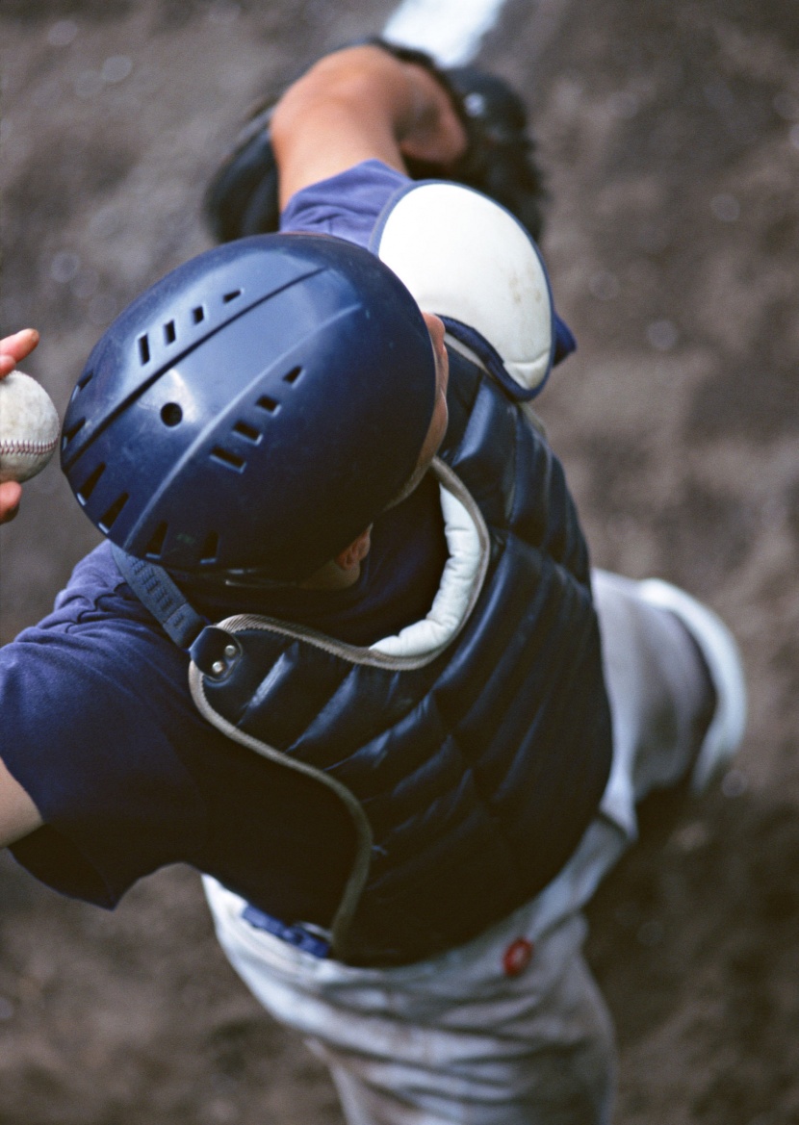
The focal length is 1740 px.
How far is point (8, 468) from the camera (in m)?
0.971
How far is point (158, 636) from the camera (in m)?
1.054
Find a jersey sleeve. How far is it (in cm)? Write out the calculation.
Pixel: (345, 203)
Edges: (280, 228), (407, 177)
Apparent span = √((407 - 280)² + (228 - 177)²) = 137 px
Physical span ≈ 9.8 cm
Distance = focal length × physical span / apparent span = 1740 × 9.8 / 137 = 124.5 cm
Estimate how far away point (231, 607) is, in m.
1.055
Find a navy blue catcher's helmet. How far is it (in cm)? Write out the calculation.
Pixel: (253, 410)
Edges: (88, 514), (412, 301)
Apparent span = √((412 - 88)² + (514 - 301)²) = 388 px
Physical span ≈ 21.8 cm
Distance = focal length × physical span / apparent span = 1740 × 21.8 / 388 = 97.8 cm
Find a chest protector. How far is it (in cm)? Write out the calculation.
Pixel: (454, 684)
Edges: (393, 959), (500, 212)
Apparent span = √((500 - 393)² + (959 - 212)²) = 755 px
Physical span ≈ 50.9 cm
Distance = focal length × physical span / apparent span = 1740 × 50.9 / 755 = 117.3 cm
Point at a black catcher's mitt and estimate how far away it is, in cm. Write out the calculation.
Pixel: (475, 167)
Edges: (208, 188), (529, 138)
Apparent span = √((529 - 208)² + (188 - 138)²) = 325 px
Physical span ≈ 28.7 cm
Distance = focal length × physical span / apparent span = 1740 × 28.7 / 325 = 153.7 cm
